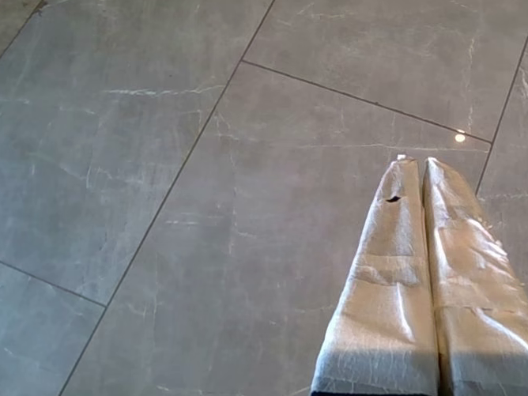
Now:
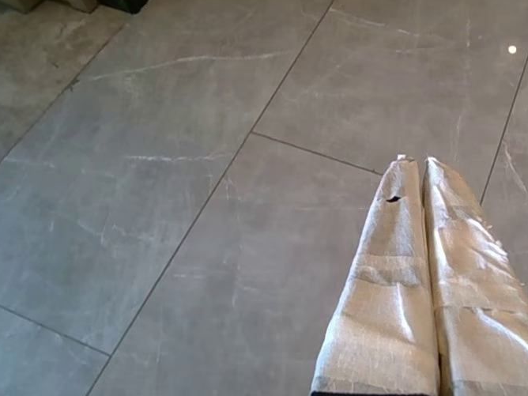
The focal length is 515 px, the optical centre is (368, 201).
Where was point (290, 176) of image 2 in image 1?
[286, 110]
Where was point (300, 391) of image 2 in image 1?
[303, 343]
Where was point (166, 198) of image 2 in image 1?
[153, 136]
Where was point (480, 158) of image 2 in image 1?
[495, 87]
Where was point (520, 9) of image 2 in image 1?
out of view
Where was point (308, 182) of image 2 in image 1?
[306, 117]
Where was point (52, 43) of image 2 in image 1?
out of view
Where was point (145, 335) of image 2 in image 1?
[140, 285]
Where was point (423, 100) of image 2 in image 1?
[431, 20]
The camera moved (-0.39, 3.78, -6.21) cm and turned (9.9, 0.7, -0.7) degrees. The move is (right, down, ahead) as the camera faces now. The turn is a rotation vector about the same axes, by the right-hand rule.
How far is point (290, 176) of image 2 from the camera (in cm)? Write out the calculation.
Same point in image 1: (286, 110)
Lens distortion: small
With the camera's turn undone = (286, 110) rotated by (-9.9, -0.7, 0.7) degrees = (281, 199)
Disparity in y = 199 - 176 = 23 px
Pixels from centre = 199 - 201 = -2 px
Depth = (focal length * move down - pixels from centre * move ahead) / disparity = (515 * 3.78 - (-2) * (-6.21)) / 23 = (1946.7 - 12.42) / 23 = 1934.28 / 23 = 84.1 cm
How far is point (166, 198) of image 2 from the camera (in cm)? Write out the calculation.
Same point in image 1: (153, 136)
Lens distortion: small
With the camera's turn undone = (153, 136) rotated by (-9.9, -0.7, 0.7) degrees = (147, 223)
Disparity in y = 223 - 198 = 25 px
Pixels from centre = 223 - 201 = 22 px
Depth = (focal length * move down - pixels from centre * move ahead) / disparity = (515 * 3.78 - 22 * (-6.21)) / 25 = (1946.7 - (-136.62)) / 25 = 2083.32 / 25 = 83.3 cm
